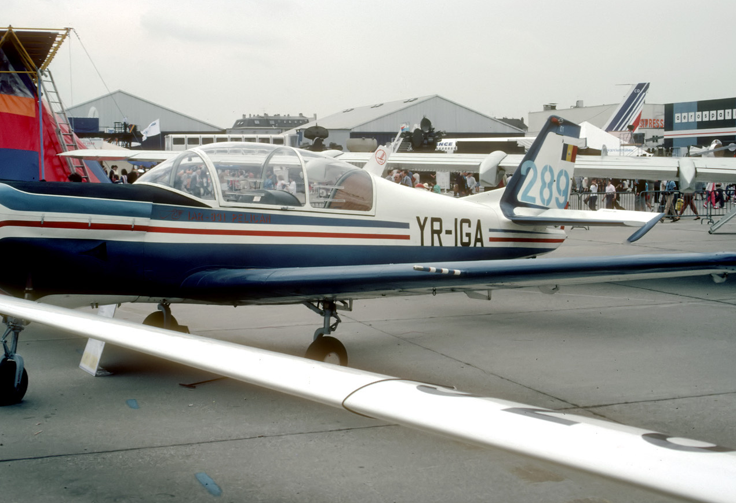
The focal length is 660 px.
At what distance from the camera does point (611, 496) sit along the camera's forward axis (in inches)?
140

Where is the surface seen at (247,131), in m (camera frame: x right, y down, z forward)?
(-9.18, -9.18, 50.13)

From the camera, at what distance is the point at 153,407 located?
16.4 ft

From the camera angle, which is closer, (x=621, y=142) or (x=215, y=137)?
(x=215, y=137)

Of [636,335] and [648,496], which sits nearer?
[648,496]

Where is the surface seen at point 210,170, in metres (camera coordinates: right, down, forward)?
(-1.41, -0.72, 5.85)

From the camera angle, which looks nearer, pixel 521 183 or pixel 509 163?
pixel 521 183

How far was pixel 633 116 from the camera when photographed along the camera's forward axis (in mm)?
51600

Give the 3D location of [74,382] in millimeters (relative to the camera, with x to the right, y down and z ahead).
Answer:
(-2494, 1109, 5601)

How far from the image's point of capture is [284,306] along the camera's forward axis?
9621 mm

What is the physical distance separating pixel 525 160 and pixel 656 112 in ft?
235

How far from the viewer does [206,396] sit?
524 centimetres

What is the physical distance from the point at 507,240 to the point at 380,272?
3220 mm

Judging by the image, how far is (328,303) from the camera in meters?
5.89

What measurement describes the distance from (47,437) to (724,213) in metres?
29.2

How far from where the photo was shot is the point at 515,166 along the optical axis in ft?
59.6

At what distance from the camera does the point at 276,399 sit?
522 centimetres

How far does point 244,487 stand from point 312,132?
18.5 m

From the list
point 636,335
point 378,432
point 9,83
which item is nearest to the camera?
point 378,432

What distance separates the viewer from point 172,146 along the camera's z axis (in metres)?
40.6

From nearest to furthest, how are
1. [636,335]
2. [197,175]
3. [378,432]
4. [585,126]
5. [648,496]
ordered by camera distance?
[648,496]
[378,432]
[197,175]
[636,335]
[585,126]

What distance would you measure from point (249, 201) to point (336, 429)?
7.64 ft

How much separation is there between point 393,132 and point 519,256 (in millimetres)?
53498
